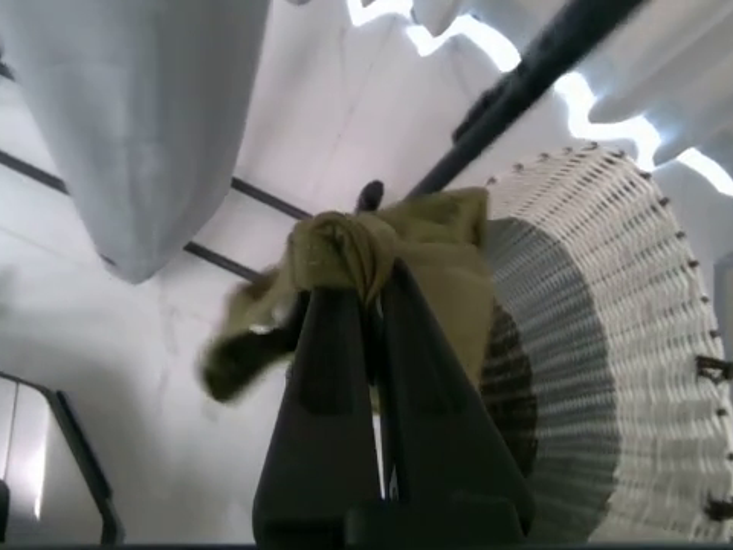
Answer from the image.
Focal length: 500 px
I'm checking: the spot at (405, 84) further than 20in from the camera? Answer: Yes
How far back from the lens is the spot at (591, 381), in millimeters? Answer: 683mm
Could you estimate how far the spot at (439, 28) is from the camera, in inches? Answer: 43.4in
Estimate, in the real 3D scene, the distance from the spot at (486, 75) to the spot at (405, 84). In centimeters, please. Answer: 21.6cm
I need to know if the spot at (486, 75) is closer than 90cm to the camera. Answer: No
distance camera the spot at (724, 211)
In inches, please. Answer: 52.3in
